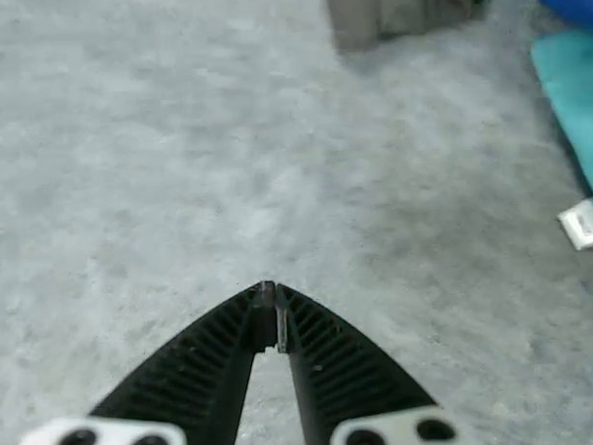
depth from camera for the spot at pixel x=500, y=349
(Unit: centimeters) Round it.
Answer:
~17 centimeters
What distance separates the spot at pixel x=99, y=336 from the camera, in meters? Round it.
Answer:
~0.18 meters
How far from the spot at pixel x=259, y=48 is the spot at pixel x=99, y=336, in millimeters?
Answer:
~131 millimeters
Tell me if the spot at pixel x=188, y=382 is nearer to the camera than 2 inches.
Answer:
no
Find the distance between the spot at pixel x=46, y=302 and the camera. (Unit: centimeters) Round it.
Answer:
~18 centimeters
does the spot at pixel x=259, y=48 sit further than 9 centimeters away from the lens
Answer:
yes
